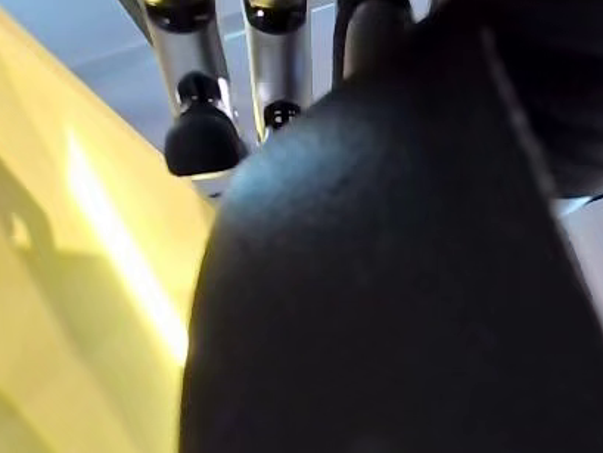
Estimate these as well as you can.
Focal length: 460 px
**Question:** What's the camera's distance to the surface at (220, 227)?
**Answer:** 8.0 centimetres

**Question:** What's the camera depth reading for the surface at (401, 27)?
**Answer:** 7.2 centimetres

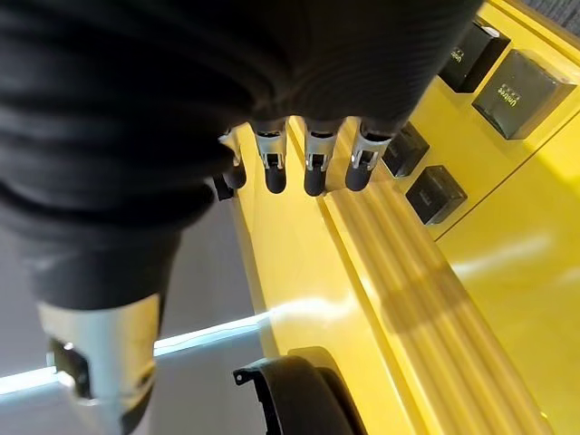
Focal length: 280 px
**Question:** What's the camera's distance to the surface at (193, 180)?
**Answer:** 6.3 centimetres

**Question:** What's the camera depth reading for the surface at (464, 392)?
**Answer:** 14.9 centimetres

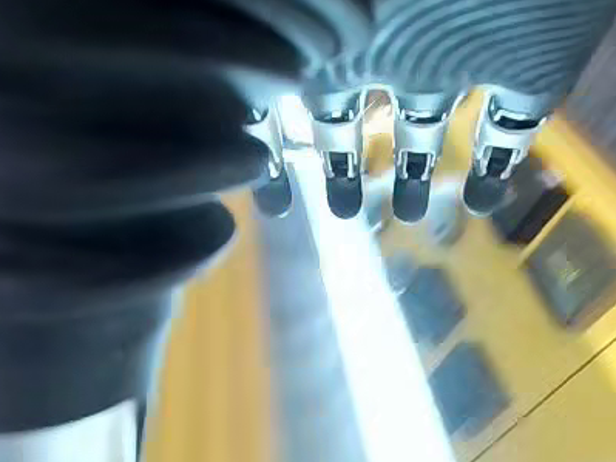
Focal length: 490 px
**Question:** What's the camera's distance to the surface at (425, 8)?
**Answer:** 7.7 centimetres

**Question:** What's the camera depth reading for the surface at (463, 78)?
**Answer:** 9.4 centimetres

